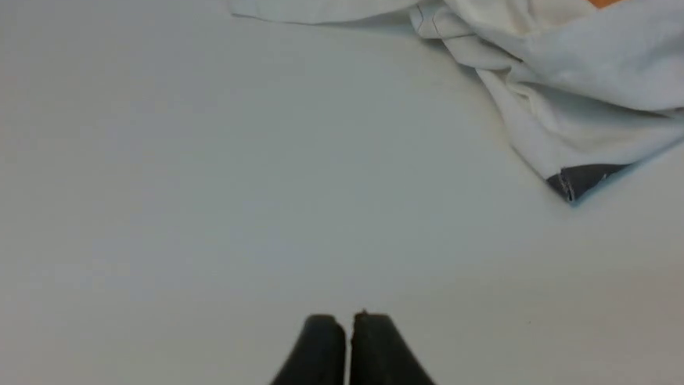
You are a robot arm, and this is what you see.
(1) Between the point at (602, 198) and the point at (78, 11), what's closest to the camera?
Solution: the point at (602, 198)
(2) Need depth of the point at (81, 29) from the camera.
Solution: 49.2 cm
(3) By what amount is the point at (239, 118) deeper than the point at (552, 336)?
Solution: 12.2 cm
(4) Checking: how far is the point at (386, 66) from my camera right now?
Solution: 42.9 cm
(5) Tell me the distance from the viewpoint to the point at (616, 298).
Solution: 28.9 cm
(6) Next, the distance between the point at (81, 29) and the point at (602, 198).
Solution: 36.1 cm
